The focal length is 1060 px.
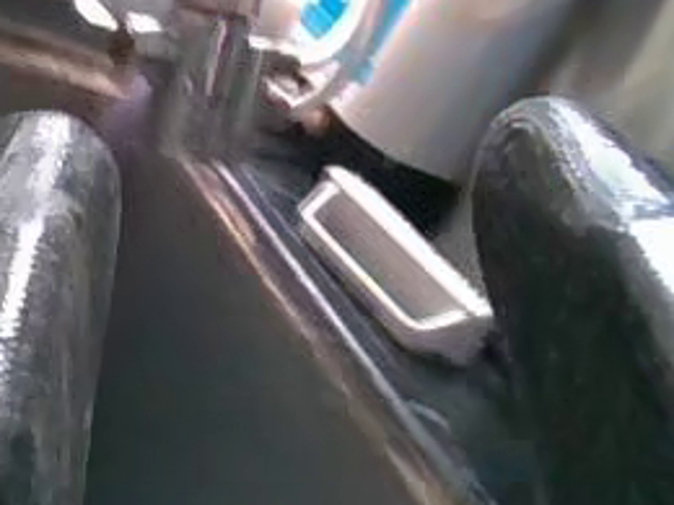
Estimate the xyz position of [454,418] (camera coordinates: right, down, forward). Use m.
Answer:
(0.035, 0.050, 0.332)

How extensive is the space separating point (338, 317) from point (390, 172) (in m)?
0.111

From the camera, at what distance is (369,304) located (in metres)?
0.359

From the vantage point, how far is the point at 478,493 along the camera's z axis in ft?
0.998

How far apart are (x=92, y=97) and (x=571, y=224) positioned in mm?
363

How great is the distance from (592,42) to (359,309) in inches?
5.44

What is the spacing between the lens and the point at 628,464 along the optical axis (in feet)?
0.233

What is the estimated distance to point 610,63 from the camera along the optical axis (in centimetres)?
38.9

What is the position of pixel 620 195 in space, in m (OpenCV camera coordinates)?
(0.021, -0.004, 0.080)

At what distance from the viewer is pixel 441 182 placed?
1.429ft

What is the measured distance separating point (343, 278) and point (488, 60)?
0.109 meters

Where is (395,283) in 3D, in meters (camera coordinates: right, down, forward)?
(0.019, 0.010, 0.367)

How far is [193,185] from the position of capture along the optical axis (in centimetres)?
39.2

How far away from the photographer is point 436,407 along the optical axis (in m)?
0.331

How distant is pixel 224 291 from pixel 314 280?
0.113ft

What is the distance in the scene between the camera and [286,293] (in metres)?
0.354

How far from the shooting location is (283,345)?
0.348 m
